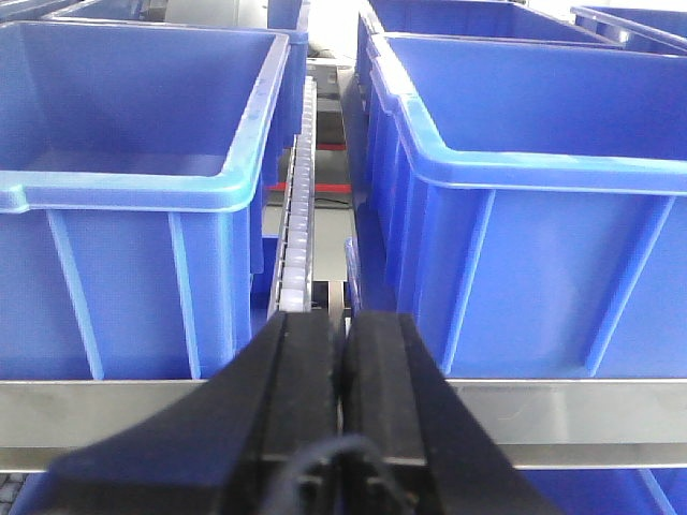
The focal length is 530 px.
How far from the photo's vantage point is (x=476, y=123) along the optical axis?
66.0 cm

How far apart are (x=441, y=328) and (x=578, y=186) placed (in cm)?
12.6

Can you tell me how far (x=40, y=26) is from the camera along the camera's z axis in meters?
0.64

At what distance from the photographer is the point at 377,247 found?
0.51 metres

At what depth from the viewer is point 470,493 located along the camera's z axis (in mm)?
63

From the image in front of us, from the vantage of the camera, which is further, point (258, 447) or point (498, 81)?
point (498, 81)

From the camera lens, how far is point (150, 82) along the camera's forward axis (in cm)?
66.0

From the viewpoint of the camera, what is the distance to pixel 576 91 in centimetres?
62.4

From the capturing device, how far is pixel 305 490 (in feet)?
0.24

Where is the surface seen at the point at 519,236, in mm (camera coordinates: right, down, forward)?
(112, 2, 315)

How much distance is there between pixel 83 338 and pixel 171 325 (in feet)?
0.19

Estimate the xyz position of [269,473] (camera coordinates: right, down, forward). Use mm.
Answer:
(-8, 33, 72)

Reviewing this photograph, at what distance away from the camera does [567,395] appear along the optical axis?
0.39 m

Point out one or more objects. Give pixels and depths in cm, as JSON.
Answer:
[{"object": "white roller track", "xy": [295, 214], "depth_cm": 60.2}]

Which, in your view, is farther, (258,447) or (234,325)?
(234,325)

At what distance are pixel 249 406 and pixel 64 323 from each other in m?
0.30

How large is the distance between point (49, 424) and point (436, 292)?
11.25 inches

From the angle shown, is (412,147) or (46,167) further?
(46,167)
